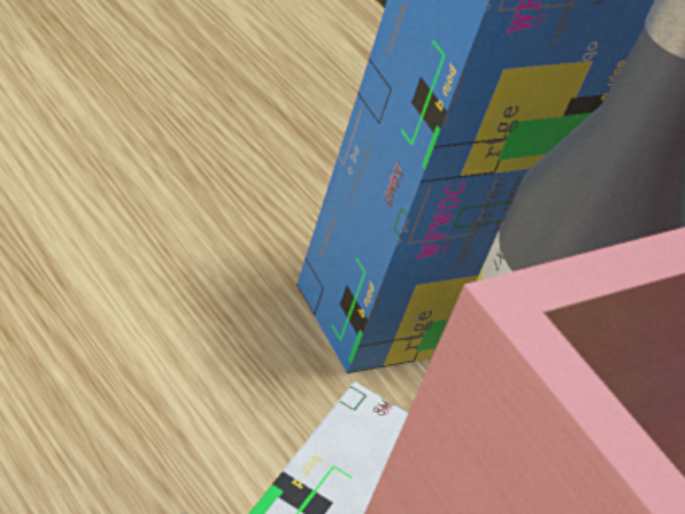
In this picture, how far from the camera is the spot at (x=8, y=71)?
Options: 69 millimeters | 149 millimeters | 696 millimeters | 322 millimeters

696 millimeters

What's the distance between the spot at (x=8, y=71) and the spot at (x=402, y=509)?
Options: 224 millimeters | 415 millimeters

415 millimeters

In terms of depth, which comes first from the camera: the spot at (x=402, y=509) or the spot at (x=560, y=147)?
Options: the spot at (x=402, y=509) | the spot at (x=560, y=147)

the spot at (x=402, y=509)

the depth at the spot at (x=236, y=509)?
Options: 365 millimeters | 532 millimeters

532 millimeters

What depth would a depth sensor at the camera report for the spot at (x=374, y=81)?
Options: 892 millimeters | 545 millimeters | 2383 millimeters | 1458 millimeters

545 millimeters

